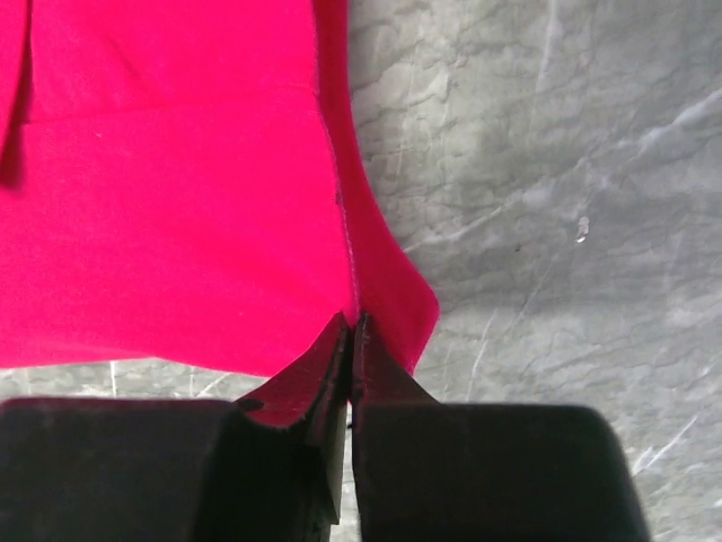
(1) From the camera's point of view, is pixel <658, 46> or pixel <597, 358> farther away?
Solution: pixel <597, 358>
(2) Report the depth value at pixel <186, 51>. I need it in centimetres.
Solution: 12.7
(3) Give me the direct distance from pixel <658, 46> to pixel <452, 331>. I need it in centimetres.
Solution: 10.8
(4) Tell me how much more distant pixel <452, 331> is than pixel <308, 116>. I need it in centimetres.
Solution: 3.4
(5) Would you say pixel <428, 66> or pixel <281, 271> is farther from the camera?
Solution: pixel <281, 271>
